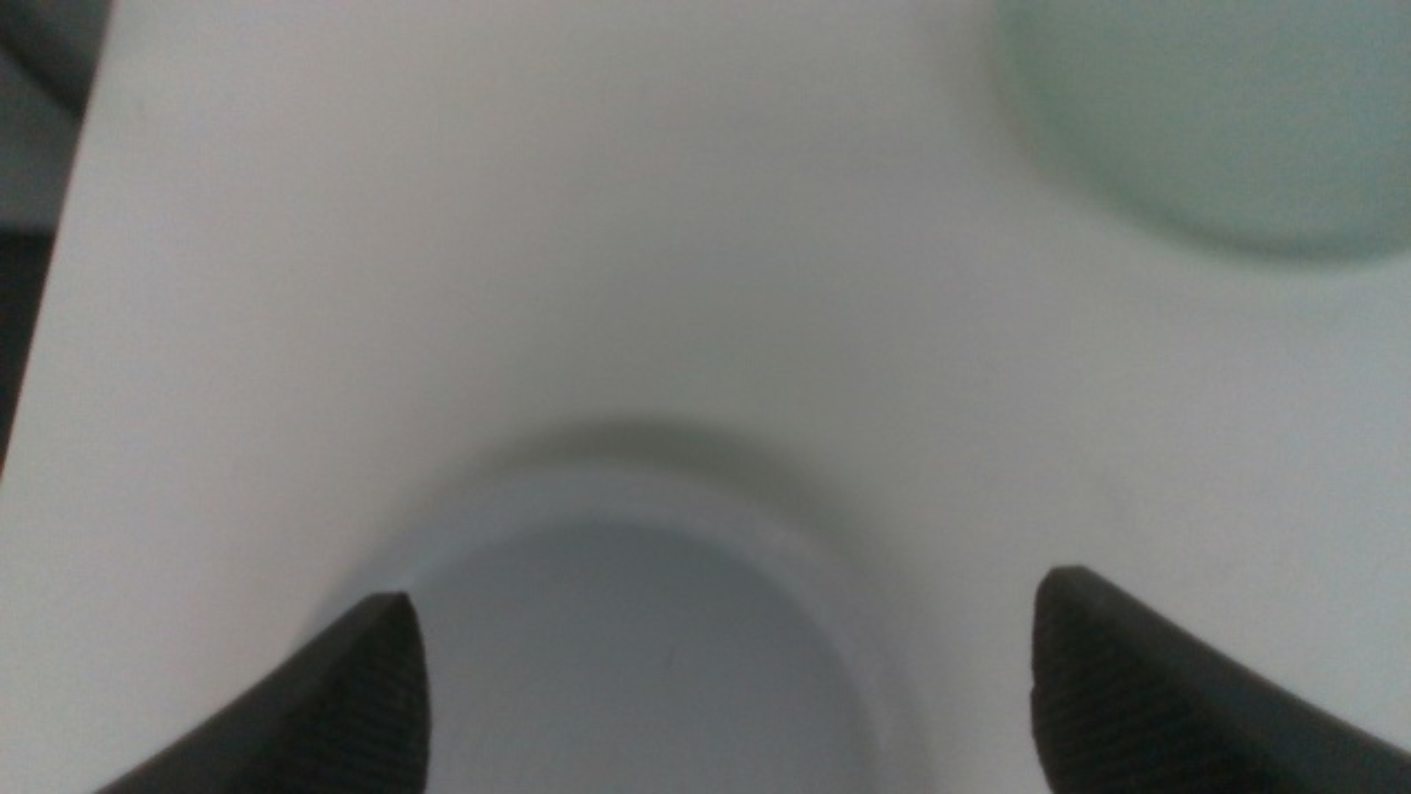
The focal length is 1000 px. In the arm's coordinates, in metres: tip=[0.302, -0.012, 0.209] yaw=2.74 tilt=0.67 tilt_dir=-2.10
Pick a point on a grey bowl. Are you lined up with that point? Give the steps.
Grey bowl: at (642, 649)
Spot straight below the gripper: (669, 689)
Error right in the picture ≈ -0.008 m
Error up in the picture ≈ 0.011 m
Picture right, in the arm's axes = (cos(yaw), sin(yaw)) = (cos(2.74), sin(2.74)) = (-0.920, 0.391)
Picture up, in the arm's axes = (-sin(yaw), cos(yaw)) = (-0.391, -0.920)
Move = error right × picture right + error up × picture up = -0.008 × (-0.920, 0.391) + 0.011 × (-0.391, -0.920) = (0.003, -0.013) m
Target = tip + move = (0.302, -0.012) + (0.003, -0.013) = (0.305, -0.025) m
Length of the move = √(0.003² + (-0.013)²) = 0.013 m
Lined up (within 0.02 m)? 0.013 < 0.02, so yes
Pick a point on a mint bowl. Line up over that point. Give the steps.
Mint bowl: at (1213, 111)
Spot straight below the gripper: (669, 689)
Error right in the picture ≈ 0.198 m
Error up in the picture ≈ 0.194 m
Picture right, in the arm's axes = (cos(yaw), sin(yaw)) = (cos(2.74), sin(2.74)) = (-0.920, 0.391)
Picture up, in the arm's axes = (-sin(yaw), cos(yaw)) = (-0.391, -0.920)
Move = error right × picture right + error up × picture up = 0.198 × (-0.920, 0.391) + 0.194 × (-0.391, -0.920) = (-0.258, -0.101) m
Target = tip + move = (0.302, -0.012) + (-0.258, -0.101) = (0.044, -0.113) m
Length of the move = √((-0.258)² + (-0.101)²) = 0.277 m
Lined up before moving (within 0.02 m)? 0.277 ≥ 0.02, so no
